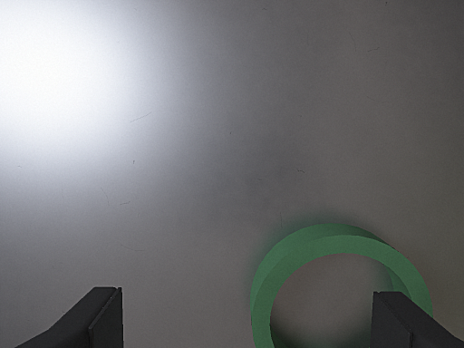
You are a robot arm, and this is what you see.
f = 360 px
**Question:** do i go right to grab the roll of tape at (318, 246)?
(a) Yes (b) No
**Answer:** (a)

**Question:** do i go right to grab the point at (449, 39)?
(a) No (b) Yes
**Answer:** (b)

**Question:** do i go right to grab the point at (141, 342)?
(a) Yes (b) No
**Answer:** (b)

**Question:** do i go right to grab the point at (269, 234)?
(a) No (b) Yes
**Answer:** (b)

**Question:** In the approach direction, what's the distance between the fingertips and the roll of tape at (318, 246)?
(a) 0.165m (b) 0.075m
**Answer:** (b)

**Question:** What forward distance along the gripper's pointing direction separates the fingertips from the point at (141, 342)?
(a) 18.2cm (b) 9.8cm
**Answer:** (b)

